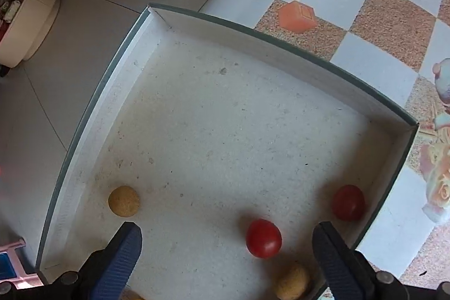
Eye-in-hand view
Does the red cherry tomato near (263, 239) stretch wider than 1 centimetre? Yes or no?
Yes
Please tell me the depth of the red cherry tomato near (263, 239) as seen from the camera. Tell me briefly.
The red cherry tomato near (263, 239) has a depth from the camera of 14 centimetres.
